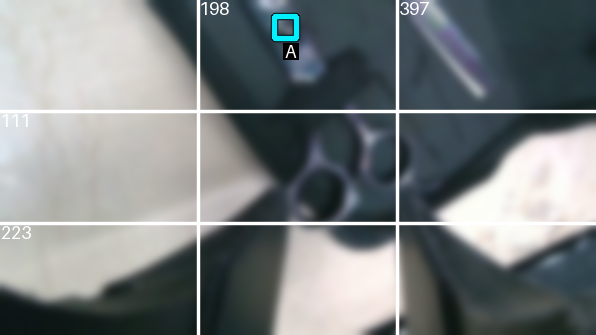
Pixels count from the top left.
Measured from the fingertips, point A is 5.9 centimetres away.
